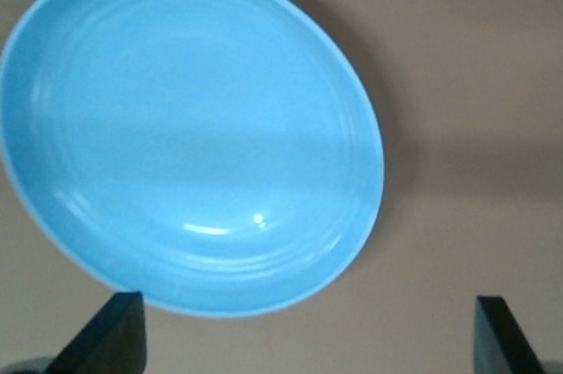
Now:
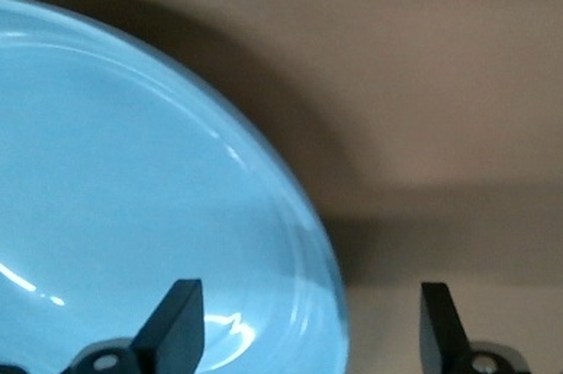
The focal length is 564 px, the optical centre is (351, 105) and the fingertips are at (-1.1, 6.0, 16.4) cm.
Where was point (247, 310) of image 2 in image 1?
[305, 203]
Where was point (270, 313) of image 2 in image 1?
[323, 209]
